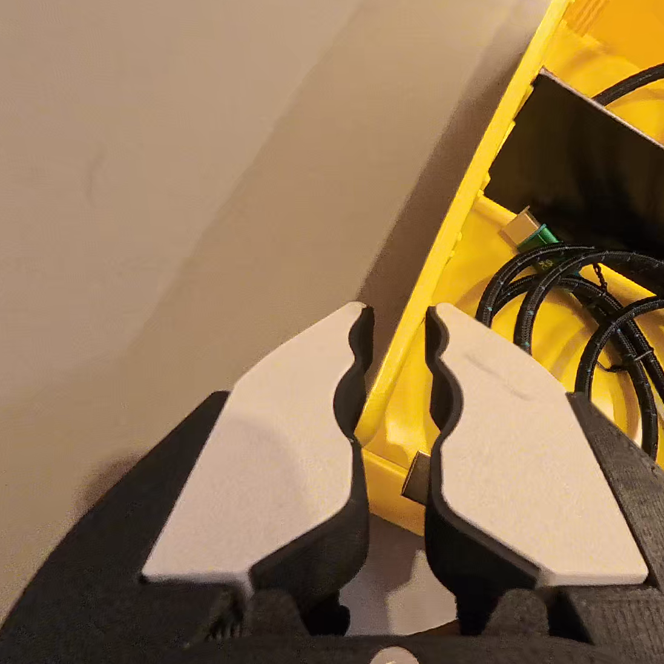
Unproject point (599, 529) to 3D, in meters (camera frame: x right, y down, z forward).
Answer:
(0.038, 0.028, 0.063)

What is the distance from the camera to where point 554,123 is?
168 mm

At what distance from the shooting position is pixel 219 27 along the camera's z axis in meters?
0.245

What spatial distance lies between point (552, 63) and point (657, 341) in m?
0.160

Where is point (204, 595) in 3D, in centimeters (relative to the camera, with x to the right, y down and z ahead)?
(-1.5, 3.3, 6.4)

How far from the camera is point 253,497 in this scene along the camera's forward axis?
0.076 metres

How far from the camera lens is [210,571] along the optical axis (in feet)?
0.219

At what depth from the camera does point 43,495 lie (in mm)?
191

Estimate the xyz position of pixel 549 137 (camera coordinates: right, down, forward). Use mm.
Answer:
(85, -74, 175)

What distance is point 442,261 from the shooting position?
11.7cm

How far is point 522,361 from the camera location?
9.8 centimetres

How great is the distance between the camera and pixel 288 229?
22.3cm

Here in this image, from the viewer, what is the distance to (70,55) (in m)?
0.234
